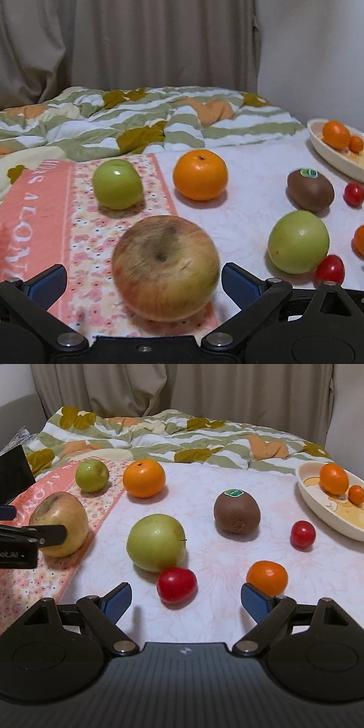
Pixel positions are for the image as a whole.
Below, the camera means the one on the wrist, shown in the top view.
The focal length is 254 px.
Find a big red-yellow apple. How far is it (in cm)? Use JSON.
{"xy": [166, 268], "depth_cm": 14.3}
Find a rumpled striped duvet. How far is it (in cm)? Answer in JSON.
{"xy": [111, 118], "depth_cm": 92.9}
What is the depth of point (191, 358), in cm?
5.5
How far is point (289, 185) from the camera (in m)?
0.258
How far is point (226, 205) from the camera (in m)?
0.265
